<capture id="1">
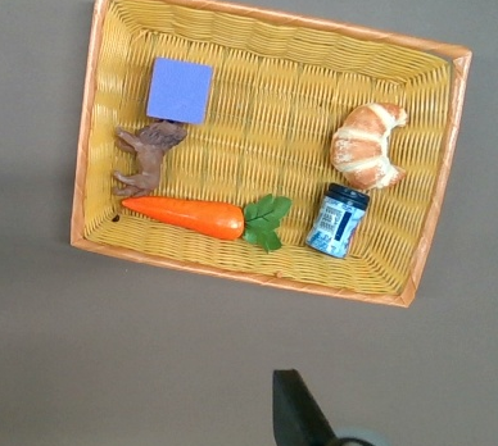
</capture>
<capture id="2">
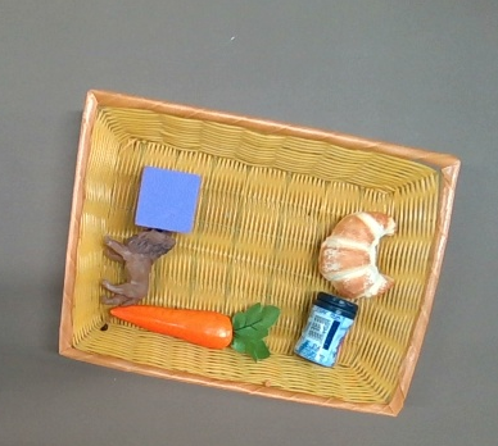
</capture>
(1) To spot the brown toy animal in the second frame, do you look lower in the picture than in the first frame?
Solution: Yes.
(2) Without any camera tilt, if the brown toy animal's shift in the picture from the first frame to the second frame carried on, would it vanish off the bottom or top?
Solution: Bottom.
